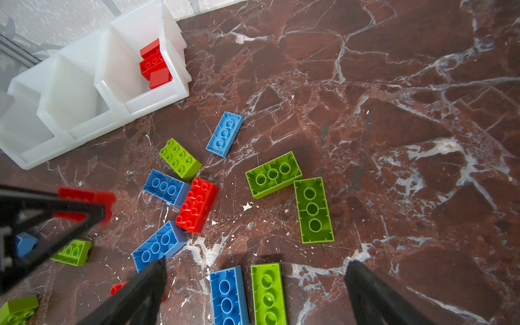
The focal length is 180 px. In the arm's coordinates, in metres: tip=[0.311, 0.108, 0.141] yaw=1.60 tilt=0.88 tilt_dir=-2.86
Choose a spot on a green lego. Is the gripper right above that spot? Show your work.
Green lego: pixel (267, 292)
Spot straight below the gripper: (284, 253)
Gap right in the image ≈ -0.018 m
Gap up in the image ≈ -0.035 m
Image right, in the arm's axes = (cos(yaw), sin(yaw)) = (cos(1.60), sin(1.60)) = (-0.029, 1.000)
Image up, in the arm's axes = (-sin(yaw), cos(yaw)) = (-1.000, -0.029)
Move = gap right × image right + gap up × image up = -0.018 × (-0.029, 1.000) + (-0.035) × (-1.000, -0.029) = (0.036, -0.017) m
New position = tip + move = (0.311, 0.108) + (0.036, -0.017) = (0.347, 0.091) m
Distance to move = √(0.036² + (-0.017)²) = 0.040 m
Lined up (within 0.02 m)? 0.040 ≥ 0.02, so no
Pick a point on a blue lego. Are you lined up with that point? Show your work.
Blue lego: pixel (227, 295)
Spot straight below the gripper: (284, 253)
Gap right in the image ≈ -0.062 m
Gap up in the image ≈ -0.039 m
Image right, in the arm's axes = (cos(yaw), sin(yaw)) = (cos(1.60), sin(1.60)) = (-0.029, 1.000)
Image up, in the arm's axes = (-sin(yaw), cos(yaw)) = (-1.000, -0.029)
Move = gap right × image right + gap up × image up = -0.062 × (-0.029, 1.000) + (-0.039) × (-1.000, -0.029) = (0.041, -0.061) m
New position = tip + move = (0.311, 0.108) + (0.041, -0.061) = (0.352, 0.047) m
Distance to move = √(0.041² + (-0.061)²) = 0.073 m
Lined up (within 0.02 m)? 0.073 ≥ 0.02, so no
